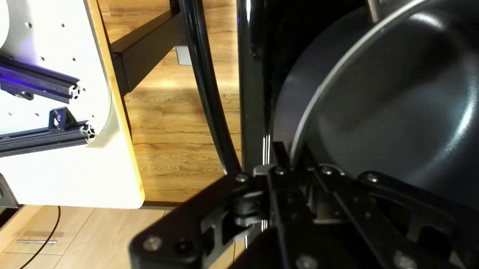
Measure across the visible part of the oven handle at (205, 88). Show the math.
True span ≈ 2.3 cm
Edge pixels: (198, 90), (217, 85)
Span in pixels = √((217 - 198)² + (90 - 85)²) = 20 px
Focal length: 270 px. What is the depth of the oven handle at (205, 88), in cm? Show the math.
Depth = focal length · true span / span in pixels = 270 · 2.3 / 20 = 31.1 cm
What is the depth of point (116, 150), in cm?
42.4
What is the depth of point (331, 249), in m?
0.08
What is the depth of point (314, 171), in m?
0.14
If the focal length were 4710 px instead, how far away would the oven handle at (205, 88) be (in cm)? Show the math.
Depth = focal length · true span / span in pixels = 4710 · 2.3 / 20 = 541.6 cm
